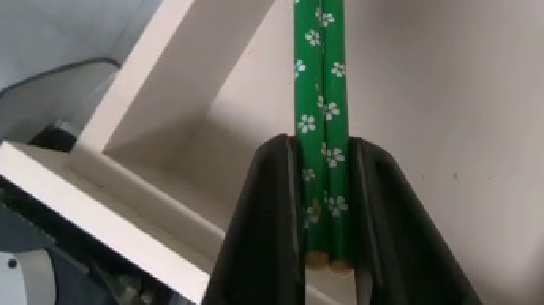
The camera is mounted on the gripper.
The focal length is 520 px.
Range to the surface at x=285, y=78, in cm? That's 45.5 cm.
Check: the surface at x=144, y=135 nearer than 90 cm to camera? Reply YES or NO. YES
Not the pixel distance, the real one: how far is the surface at x=491, y=33 from the surface at x=40, y=185, in cm? Straight line: 37.2 cm.
What's the distance to the surface at x=222, y=195 from the camera position, in cm? About 45.3 cm from the camera.
Which has the lower depth value, the surface at x=168, y=16 or the surface at x=491, y=33? The surface at x=168, y=16 is nearer the lens.
How far back from the lens is the surface at x=40, y=185, in cm? It's about 29.7 cm away.
Depth reading at the surface at x=478, y=18, in cm? The camera is 44.5 cm from the surface at x=478, y=18.
Tell me the distance between the surface at x=144, y=135 and the surface at x=222, y=195. (Unit: cm) That's roughly 10.6 cm.
